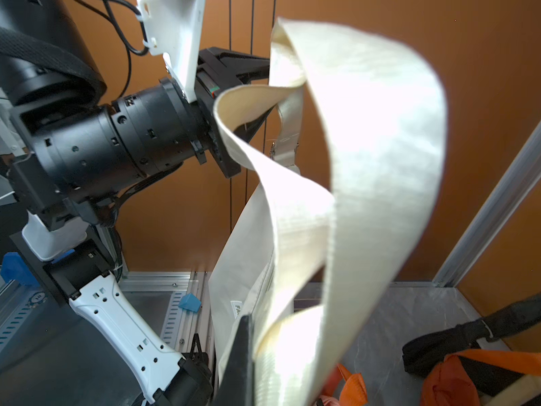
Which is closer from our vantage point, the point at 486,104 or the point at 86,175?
the point at 86,175

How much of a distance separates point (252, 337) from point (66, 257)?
0.408m

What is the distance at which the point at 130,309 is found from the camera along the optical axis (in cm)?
35.6

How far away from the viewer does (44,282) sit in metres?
0.313

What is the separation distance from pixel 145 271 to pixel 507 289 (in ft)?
3.240

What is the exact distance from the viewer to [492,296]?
67.7 centimetres

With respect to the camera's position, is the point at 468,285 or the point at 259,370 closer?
the point at 259,370

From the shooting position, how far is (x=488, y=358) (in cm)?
36.9

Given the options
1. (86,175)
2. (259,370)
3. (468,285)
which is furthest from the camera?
(468,285)

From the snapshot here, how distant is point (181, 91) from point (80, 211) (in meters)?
0.102

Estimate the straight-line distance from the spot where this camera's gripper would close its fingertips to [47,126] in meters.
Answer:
0.169

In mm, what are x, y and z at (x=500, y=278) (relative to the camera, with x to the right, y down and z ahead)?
(607, 186, 653)

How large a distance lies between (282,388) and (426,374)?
0.534 m

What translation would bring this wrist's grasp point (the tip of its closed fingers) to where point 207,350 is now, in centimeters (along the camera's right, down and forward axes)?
(-13.9, 26.6, 42.2)

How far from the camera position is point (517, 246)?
0.616 metres

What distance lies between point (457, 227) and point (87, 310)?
0.890 meters

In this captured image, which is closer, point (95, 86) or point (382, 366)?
point (95, 86)

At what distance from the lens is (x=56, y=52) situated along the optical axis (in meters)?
0.121

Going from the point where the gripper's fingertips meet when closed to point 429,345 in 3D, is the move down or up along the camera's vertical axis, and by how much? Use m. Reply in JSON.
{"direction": "down", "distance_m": 0.183}

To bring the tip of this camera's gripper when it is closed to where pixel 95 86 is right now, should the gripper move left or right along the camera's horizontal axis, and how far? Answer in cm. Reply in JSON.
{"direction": "left", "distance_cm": 11.0}

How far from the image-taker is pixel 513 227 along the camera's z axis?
0.624 m

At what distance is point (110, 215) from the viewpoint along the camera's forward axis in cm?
16.4

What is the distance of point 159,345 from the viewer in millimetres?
355

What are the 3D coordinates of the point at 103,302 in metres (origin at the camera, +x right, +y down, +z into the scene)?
(-0.262, 0.145, 0.341)

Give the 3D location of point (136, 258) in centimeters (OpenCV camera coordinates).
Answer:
(-39.0, 15.0, 63.4)

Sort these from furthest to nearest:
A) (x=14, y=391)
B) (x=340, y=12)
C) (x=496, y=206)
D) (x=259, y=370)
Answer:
(x=496, y=206)
(x=14, y=391)
(x=340, y=12)
(x=259, y=370)

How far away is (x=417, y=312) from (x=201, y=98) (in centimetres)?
76.1
